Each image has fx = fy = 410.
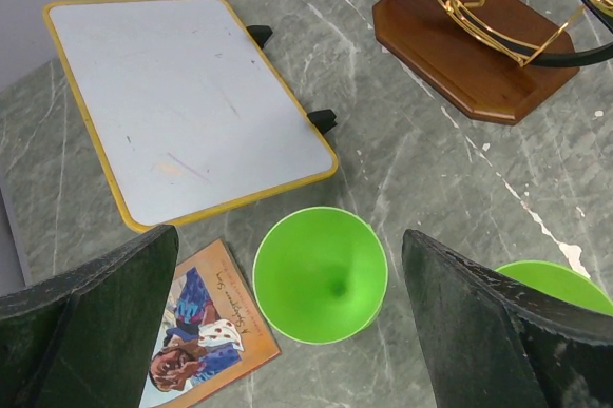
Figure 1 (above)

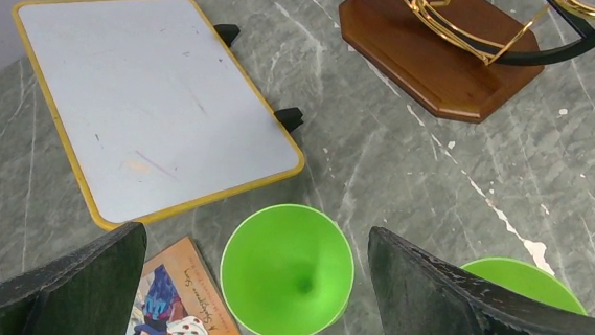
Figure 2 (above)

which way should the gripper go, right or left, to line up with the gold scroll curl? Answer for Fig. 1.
right
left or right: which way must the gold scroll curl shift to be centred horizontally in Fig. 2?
left
